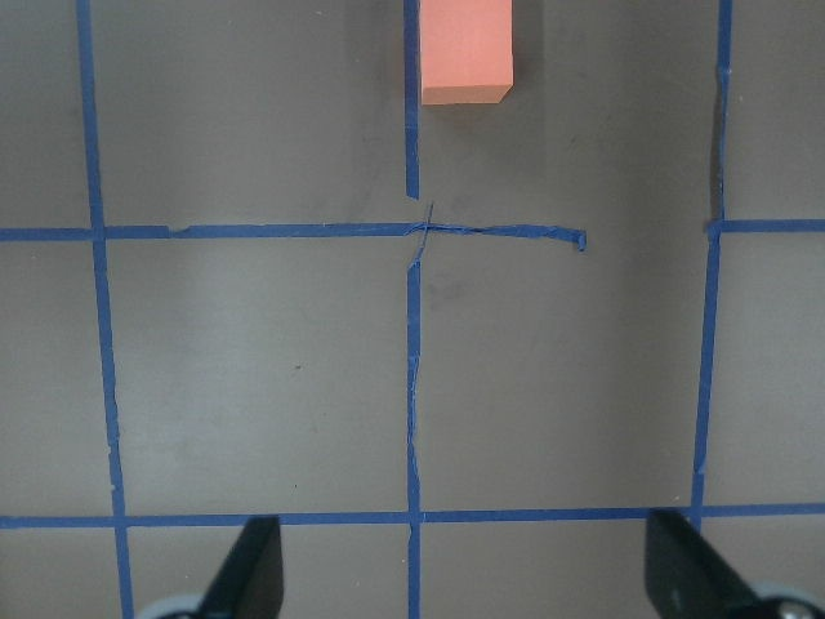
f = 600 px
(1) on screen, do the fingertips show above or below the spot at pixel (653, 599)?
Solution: above
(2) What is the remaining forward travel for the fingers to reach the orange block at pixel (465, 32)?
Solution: 25.8 cm
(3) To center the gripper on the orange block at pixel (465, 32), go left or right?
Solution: right
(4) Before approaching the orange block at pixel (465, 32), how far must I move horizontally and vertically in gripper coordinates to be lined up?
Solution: right by 1.9 cm, up by 21.6 cm
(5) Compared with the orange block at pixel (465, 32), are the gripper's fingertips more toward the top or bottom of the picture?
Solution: bottom
